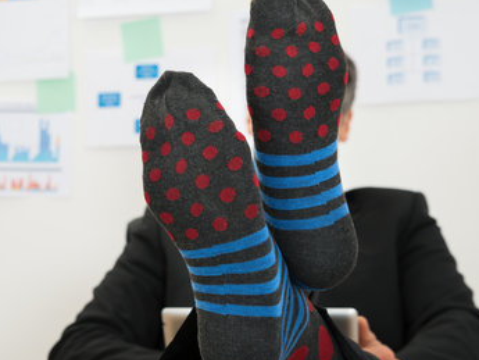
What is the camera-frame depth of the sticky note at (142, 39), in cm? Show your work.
Edges: (122, 43), (162, 37)
Real size across the line of sight ≈ 8.7 cm
Apparent size = √((162 - 122)² + (43 - 37)²) = 40 px
Focal length ≈ 760 px
Distance = focal length · real size / apparent size = 760 · 8.7 / 40 = 165.3 cm
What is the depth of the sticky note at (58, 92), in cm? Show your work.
Edges: (70, 73), (70, 112)
Real size across the line of sight ≈ 8.4 cm
Apparent size = 112 - 73 = 39 px
Distance = focal length · real size / apparent size = 760 · 8.4 / 39 = 163.7 cm
